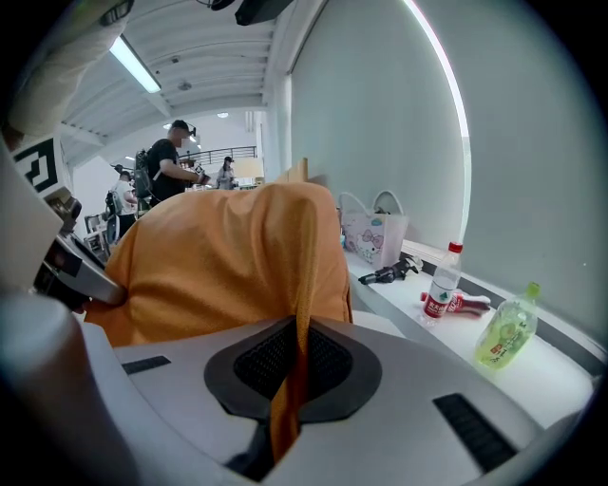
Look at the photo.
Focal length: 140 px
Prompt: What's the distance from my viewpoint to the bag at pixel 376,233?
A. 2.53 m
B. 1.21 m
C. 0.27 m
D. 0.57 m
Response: D

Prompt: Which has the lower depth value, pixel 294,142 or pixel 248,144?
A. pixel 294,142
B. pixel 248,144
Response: A

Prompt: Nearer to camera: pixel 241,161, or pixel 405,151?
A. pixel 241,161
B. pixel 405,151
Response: B

